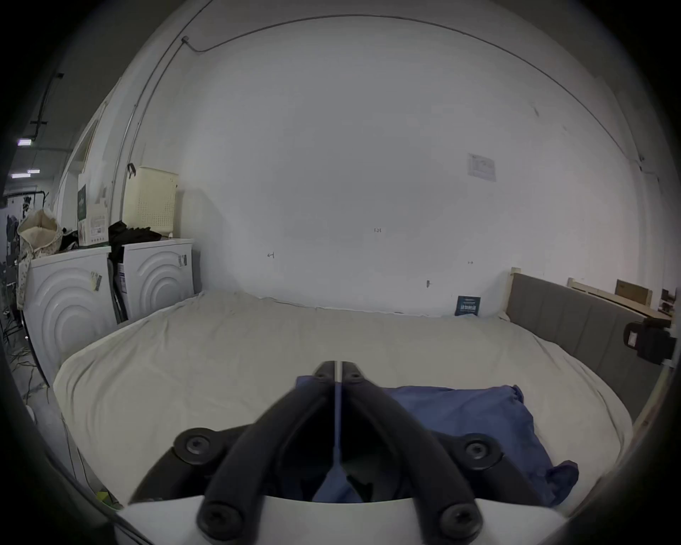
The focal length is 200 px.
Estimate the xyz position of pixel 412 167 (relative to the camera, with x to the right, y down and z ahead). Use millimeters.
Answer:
(425, -632, 1049)

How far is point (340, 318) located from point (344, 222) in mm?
547

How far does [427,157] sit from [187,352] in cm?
150.8

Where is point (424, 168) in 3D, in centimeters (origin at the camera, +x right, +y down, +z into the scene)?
(50.1, -63.1, 104.2)

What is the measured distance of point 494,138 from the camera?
0.927m

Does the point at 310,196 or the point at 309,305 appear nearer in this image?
the point at 310,196

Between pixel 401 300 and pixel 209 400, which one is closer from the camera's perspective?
pixel 209 400

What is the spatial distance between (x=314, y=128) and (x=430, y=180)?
2.593 feet

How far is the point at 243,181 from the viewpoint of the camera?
1.177 meters

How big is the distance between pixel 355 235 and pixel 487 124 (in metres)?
1.288

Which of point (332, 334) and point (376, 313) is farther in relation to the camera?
point (376, 313)

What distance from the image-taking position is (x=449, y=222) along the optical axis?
3.541 ft

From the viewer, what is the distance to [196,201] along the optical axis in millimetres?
1244

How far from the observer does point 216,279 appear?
1.317m

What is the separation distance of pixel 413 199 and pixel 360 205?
0.311 meters

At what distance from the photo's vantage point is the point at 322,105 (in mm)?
1024

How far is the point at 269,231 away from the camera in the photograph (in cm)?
121.1

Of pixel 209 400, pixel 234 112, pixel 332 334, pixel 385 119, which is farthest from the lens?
pixel 234 112

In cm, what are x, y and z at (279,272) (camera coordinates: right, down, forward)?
(-38.9, -0.5, 124.3)

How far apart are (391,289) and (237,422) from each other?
103.0 cm

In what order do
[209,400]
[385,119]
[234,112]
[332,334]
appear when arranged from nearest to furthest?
[209,400], [332,334], [385,119], [234,112]

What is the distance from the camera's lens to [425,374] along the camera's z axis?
0.545 meters

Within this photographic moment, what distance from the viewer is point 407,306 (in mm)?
1181
